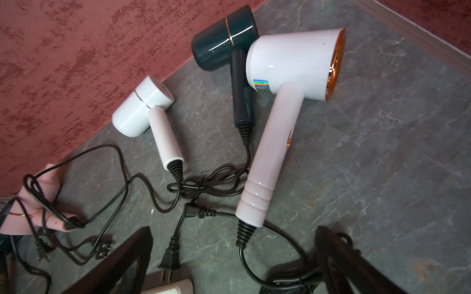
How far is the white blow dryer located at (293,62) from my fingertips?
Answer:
18.4 cm
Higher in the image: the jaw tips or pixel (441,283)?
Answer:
the jaw tips
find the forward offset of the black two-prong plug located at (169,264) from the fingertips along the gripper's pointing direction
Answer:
7.5 cm
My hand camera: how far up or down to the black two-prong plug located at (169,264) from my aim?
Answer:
down 16.0 cm
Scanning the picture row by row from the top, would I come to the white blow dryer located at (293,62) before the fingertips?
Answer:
yes
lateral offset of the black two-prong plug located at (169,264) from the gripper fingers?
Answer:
left 9.1 cm
